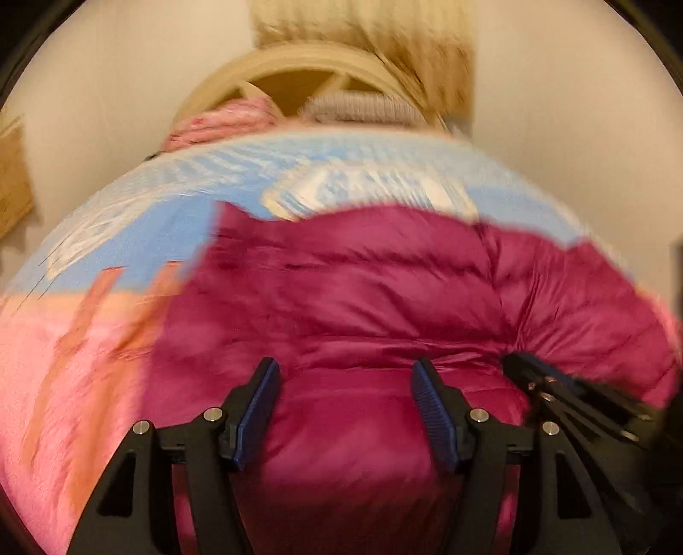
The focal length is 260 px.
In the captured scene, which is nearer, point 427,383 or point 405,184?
point 427,383

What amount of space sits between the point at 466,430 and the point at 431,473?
26 mm

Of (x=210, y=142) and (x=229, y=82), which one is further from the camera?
(x=229, y=82)

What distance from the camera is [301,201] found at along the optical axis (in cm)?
30.8

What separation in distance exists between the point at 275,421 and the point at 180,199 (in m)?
0.402

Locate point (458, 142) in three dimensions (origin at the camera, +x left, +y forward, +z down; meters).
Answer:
(-0.449, 0.815, -0.577)

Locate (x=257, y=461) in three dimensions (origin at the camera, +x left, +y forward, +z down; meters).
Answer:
(0.031, 0.077, 0.062)

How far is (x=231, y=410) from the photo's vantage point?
0.073m

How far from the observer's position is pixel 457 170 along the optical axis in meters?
0.464

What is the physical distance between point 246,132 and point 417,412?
1.221 meters

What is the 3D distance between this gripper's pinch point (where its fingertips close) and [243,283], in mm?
77

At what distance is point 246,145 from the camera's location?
66.7 centimetres

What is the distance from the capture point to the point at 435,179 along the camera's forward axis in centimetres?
39.6

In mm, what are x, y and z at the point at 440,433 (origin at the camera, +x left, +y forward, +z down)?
(-32, 71, 47)

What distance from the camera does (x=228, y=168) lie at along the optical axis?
1.493 ft

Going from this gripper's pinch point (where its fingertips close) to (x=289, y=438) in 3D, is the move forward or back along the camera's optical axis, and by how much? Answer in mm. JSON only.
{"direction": "back", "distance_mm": 45}

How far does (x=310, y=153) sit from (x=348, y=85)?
43.39 inches

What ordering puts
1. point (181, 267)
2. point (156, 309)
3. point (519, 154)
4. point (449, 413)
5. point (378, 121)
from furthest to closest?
point (519, 154), point (378, 121), point (181, 267), point (156, 309), point (449, 413)

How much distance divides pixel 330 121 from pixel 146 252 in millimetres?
1148

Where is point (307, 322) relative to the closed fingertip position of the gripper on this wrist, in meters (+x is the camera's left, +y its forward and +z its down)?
(0.018, 0.007, -0.018)

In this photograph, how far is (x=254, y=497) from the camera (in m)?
0.067

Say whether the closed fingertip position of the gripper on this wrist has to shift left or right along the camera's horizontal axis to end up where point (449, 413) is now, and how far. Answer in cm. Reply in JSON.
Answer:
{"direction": "right", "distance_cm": 3.5}

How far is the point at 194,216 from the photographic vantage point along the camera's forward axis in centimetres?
29.1

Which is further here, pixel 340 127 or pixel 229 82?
pixel 229 82

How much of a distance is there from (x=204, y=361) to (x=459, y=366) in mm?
131

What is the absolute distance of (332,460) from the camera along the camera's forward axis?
0.080 meters

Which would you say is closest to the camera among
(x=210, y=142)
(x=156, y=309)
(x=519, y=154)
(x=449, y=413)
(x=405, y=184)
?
(x=449, y=413)
